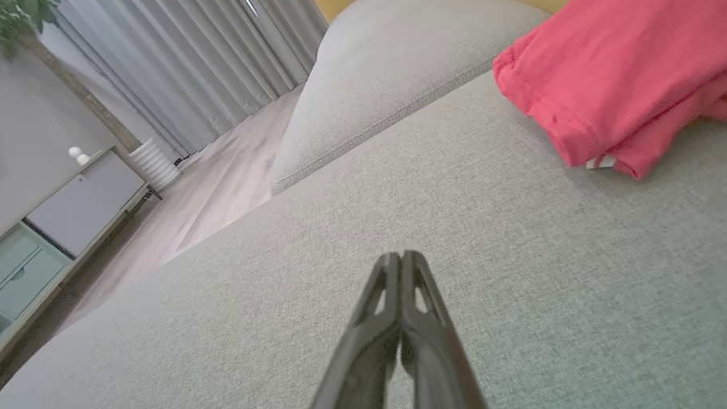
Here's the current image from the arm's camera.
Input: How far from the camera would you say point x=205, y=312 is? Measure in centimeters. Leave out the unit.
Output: 32
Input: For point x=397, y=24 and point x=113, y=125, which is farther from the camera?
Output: point x=113, y=125
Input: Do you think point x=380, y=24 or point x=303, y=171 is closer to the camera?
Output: point x=303, y=171
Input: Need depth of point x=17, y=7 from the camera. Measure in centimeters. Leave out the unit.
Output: 280
